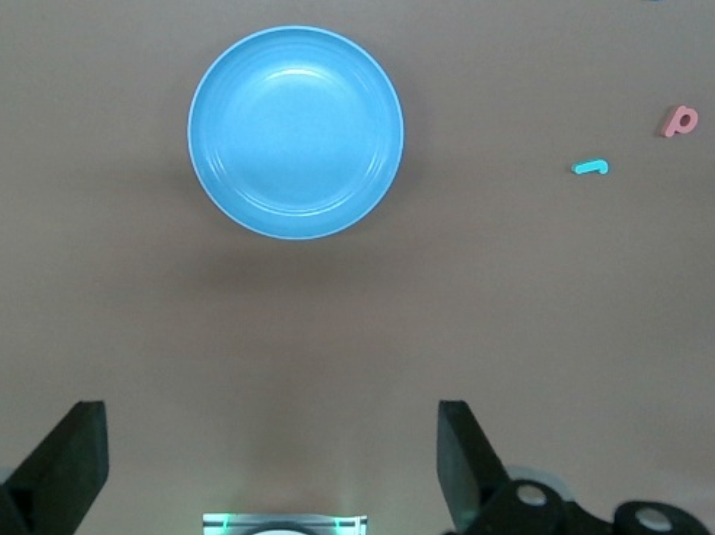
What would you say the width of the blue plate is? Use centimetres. 19.6
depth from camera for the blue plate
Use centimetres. 53.4
